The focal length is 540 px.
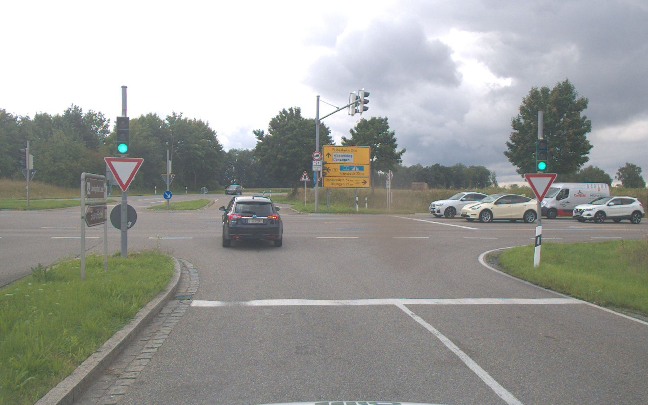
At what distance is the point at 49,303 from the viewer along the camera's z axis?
6.50 m

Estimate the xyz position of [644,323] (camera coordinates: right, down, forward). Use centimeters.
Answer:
(411, 155, 711)

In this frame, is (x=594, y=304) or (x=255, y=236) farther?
(x=255, y=236)

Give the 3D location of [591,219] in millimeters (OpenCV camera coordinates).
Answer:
(17169, 1257, 35755)

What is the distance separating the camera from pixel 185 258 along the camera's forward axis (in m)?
13.7

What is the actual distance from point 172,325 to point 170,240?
12.1m

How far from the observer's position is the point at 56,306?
6.34 m

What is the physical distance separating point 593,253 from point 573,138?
3621cm

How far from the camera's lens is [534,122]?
49765mm

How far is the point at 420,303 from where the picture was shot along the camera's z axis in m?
8.38

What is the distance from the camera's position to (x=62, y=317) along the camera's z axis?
598 cm

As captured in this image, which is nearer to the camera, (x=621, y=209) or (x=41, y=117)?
(x=621, y=209)

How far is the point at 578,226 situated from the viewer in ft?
95.1

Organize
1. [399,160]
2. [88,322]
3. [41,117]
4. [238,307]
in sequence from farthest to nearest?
1. [41,117]
2. [399,160]
3. [238,307]
4. [88,322]

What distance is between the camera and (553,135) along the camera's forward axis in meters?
50.3

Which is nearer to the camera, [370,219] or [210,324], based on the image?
[210,324]

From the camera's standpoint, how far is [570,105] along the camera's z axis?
48472mm

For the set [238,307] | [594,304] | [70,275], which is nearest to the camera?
[238,307]

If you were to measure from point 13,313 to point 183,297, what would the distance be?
311 centimetres

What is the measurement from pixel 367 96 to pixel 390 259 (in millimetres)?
16363

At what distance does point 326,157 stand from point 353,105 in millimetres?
7608

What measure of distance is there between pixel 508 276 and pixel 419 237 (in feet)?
31.3

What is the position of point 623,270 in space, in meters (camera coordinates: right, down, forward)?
(6.78, 1.56, 12.56)
